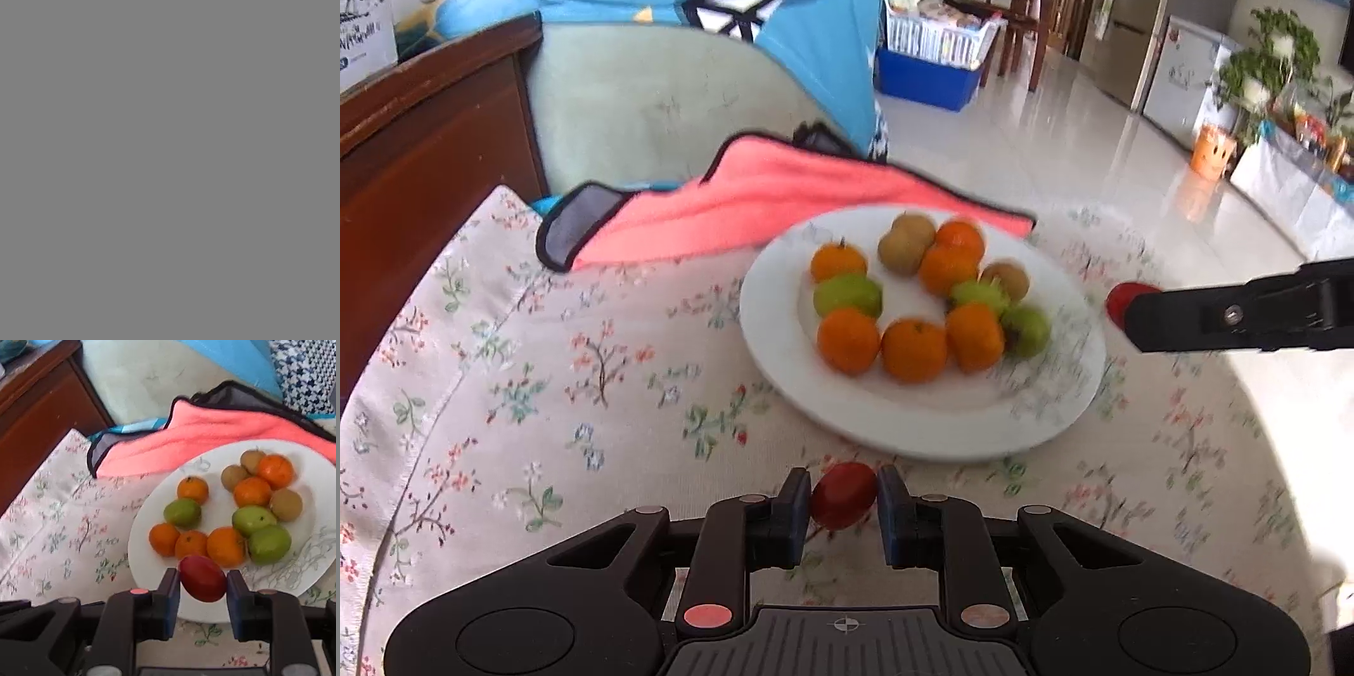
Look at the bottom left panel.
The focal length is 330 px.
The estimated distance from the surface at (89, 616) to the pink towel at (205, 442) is 32 centimeters.
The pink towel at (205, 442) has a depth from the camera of 38 centimeters.
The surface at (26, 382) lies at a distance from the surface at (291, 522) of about 41 centimeters.
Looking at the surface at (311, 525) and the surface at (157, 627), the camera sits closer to the surface at (157, 627).
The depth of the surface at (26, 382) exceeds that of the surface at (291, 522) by 17 centimeters.
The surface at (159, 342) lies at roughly 41 centimeters from the camera.
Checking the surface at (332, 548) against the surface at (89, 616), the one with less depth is the surface at (89, 616).
